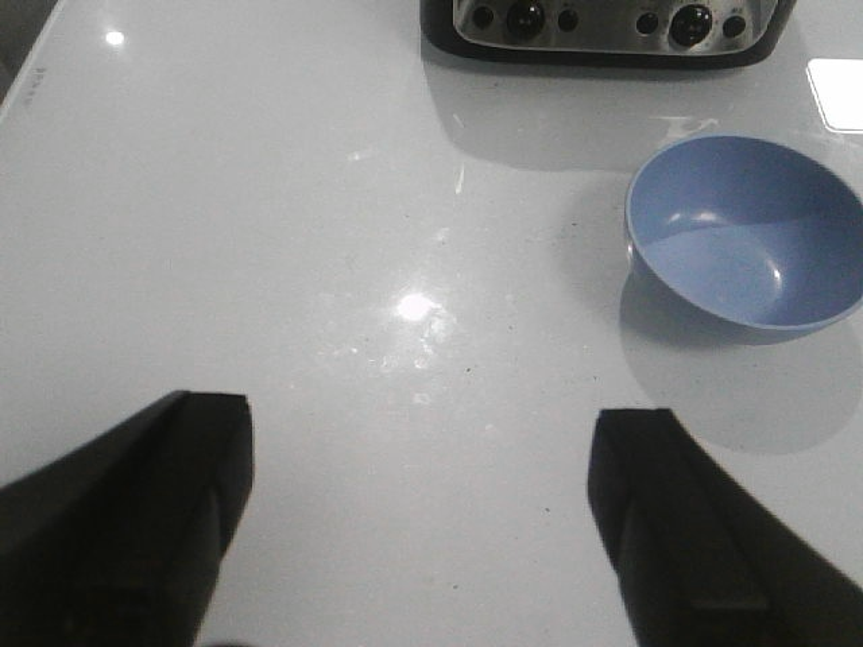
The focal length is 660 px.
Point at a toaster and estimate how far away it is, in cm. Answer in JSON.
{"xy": [576, 33], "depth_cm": 47.4}
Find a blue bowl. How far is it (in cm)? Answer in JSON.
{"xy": [742, 223], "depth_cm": 42.2}
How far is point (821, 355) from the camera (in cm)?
38.4
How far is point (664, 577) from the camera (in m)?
0.076
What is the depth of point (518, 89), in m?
0.503
